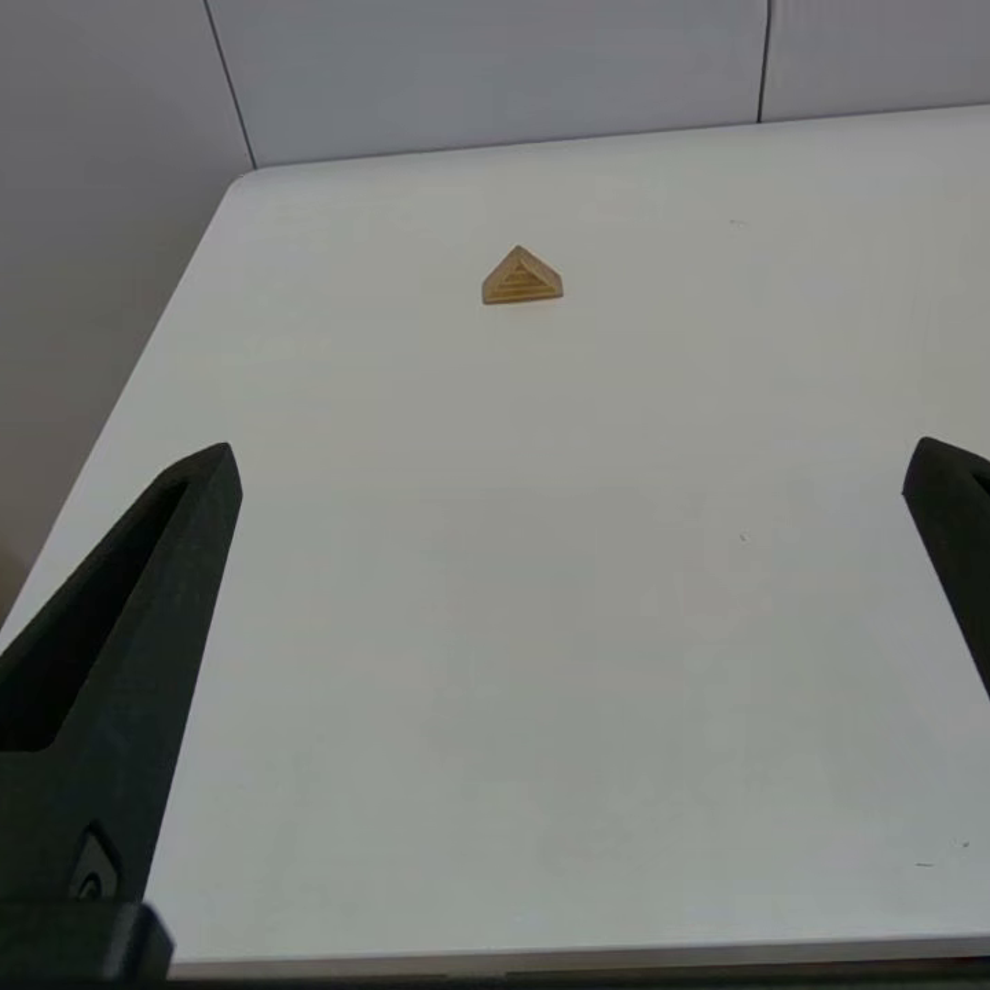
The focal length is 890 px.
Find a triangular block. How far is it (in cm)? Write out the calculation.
Position in the image: (523, 279)
Edge pixels: (487, 277), (553, 270)
Span in the image = √((553 - 487)² + (277 - 270)²) = 66 px
True span ≈ 3.9 cm
Depth = focal length × true span / span in the image = 890 × 3.9 / 66 = 52.6 cm
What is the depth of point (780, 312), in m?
0.50
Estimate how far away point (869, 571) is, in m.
0.36
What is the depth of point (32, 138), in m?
0.69
